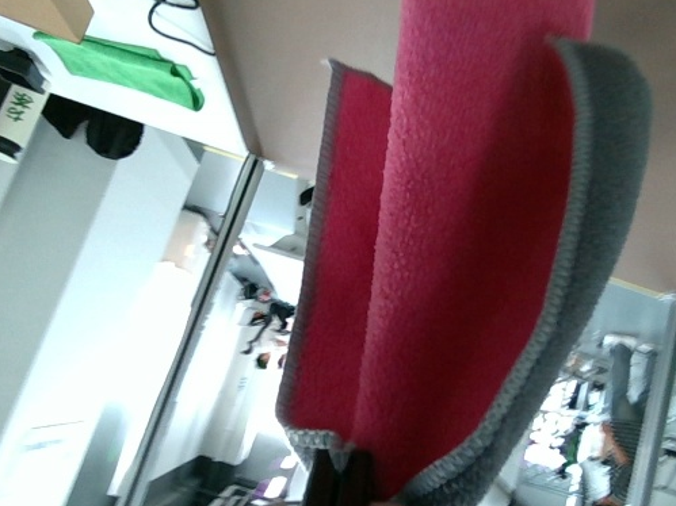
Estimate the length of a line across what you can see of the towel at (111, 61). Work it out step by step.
Real span ≈ 32.6 cm
Edge pixels: (38, 40), (194, 86)
Span in pixels = √((194 - 38)² + (86 - 40)²) = 163 px
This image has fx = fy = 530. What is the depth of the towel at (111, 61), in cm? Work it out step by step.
Distance = focal length × real span / span in pixels = 530 × 32.6 / 163 = 106.0 cm
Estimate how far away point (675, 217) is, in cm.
96.7
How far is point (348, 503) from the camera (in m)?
0.128
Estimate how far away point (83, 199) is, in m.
2.386
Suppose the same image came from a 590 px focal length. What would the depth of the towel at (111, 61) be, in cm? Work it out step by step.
Distance = focal length × real span / span in pixels = 590 × 32.6 / 163 = 118.0 cm
